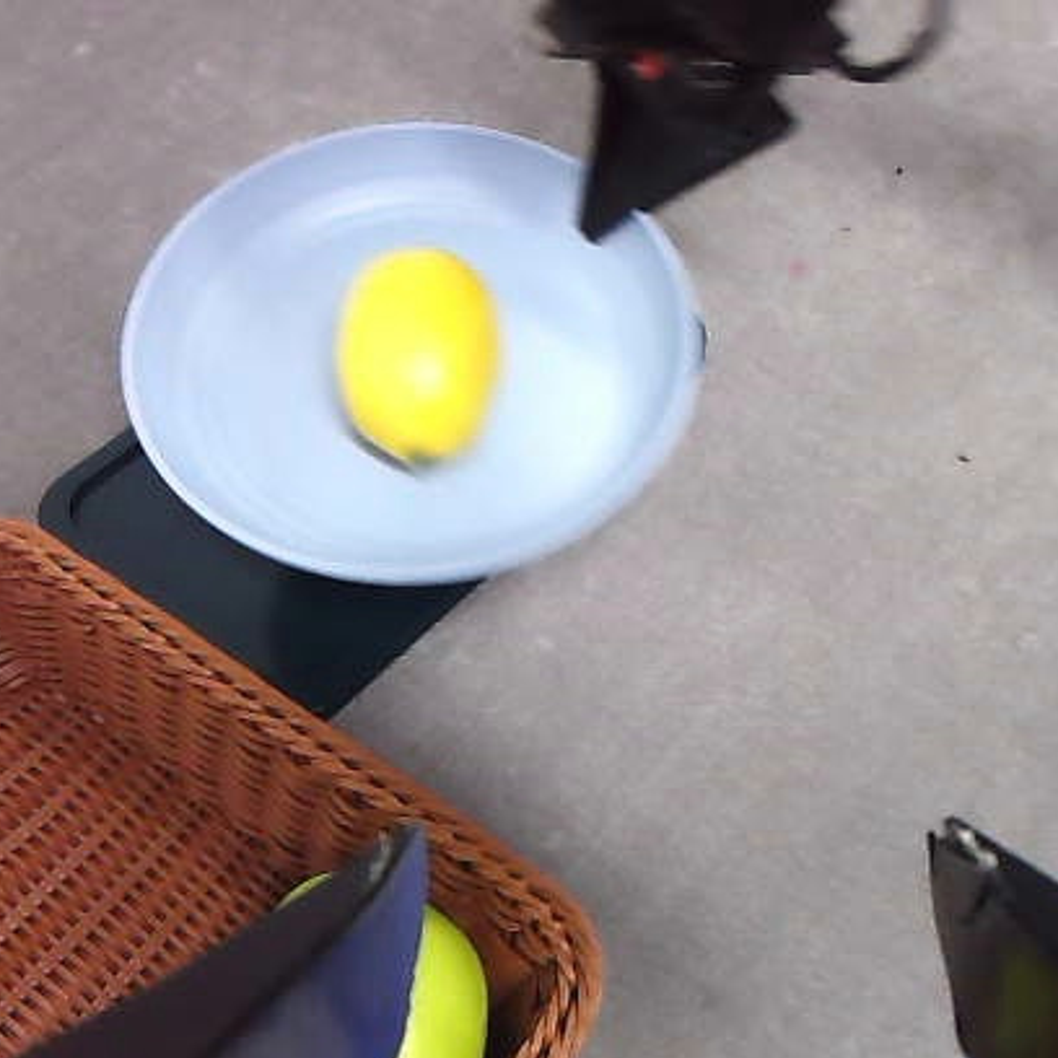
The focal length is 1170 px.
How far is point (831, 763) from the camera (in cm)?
44.5
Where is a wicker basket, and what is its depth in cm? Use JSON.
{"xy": [79, 797], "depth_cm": 42.4}
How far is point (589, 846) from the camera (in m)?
0.427
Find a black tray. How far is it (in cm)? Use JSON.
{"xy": [309, 634], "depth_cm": 46.5}
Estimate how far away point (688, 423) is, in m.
0.527
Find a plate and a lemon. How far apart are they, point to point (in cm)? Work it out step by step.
Plate: at (229, 335), depth ≈ 51.9 cm
Lemon: at (418, 338), depth ≈ 47.5 cm
Gap in the image plane ≈ 9.3 cm
Depth gap = 51.9 − 47.5 = 4.4 cm
Total distance = √(gap in the image plane² + depth gap²) = √(9.3² + 4.4²) = 10.3 cm
